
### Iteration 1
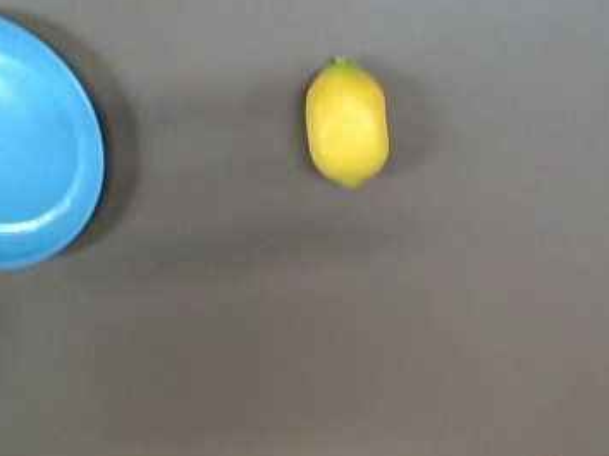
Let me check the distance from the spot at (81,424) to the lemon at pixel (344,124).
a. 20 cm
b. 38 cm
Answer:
b. 38 cm

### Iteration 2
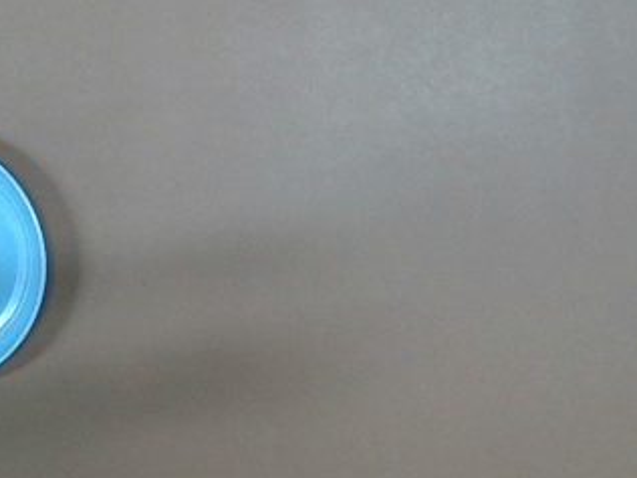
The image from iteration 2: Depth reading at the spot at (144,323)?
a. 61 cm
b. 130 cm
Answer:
a. 61 cm
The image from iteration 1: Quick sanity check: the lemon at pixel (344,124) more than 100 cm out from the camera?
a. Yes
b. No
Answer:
b. No
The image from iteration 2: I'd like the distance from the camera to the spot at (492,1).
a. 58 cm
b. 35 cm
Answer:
a. 58 cm
